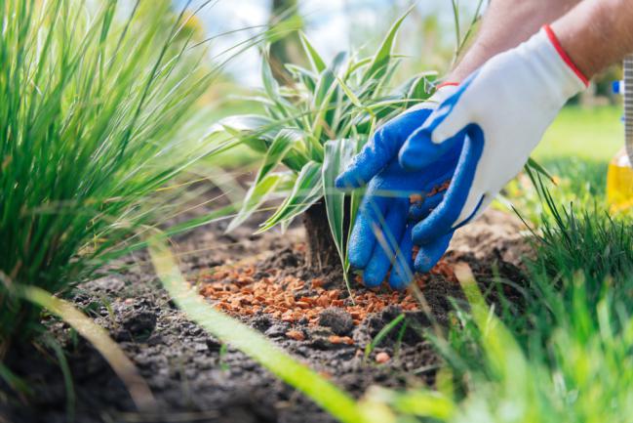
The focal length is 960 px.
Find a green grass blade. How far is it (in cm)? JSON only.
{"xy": [96, 342], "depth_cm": 75.2}
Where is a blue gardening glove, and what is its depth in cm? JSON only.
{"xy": [490, 130], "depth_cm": 82.4}
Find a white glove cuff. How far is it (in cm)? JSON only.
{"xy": [554, 65], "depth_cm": 82.0}
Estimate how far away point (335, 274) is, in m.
0.956
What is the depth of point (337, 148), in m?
0.921
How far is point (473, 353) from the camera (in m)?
0.709
